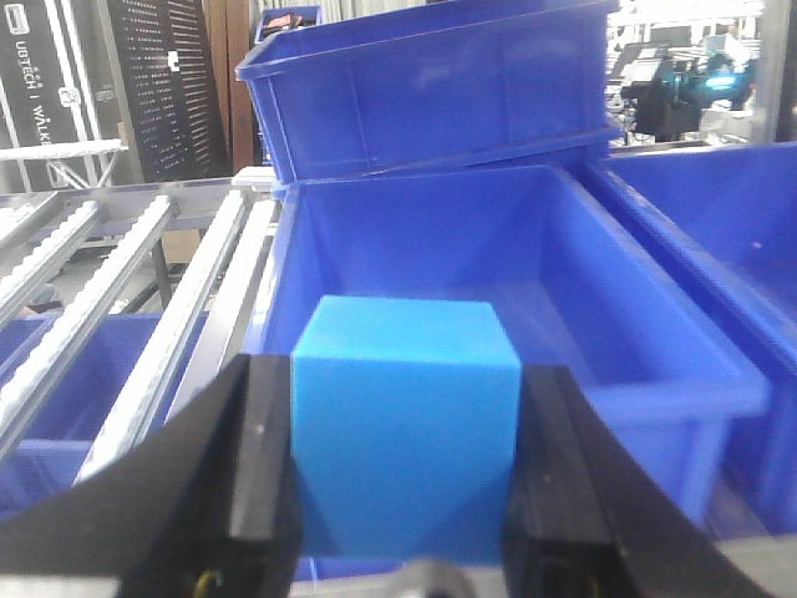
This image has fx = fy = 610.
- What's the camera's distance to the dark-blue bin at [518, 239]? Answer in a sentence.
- The dark-blue bin at [518, 239] sits 0.805m from the camera.
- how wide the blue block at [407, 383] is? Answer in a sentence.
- In reality, the blue block at [407, 383] is 0.035m wide.
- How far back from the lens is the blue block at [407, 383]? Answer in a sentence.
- The camera sees the blue block at [407, 383] at a depth of 0.094m.
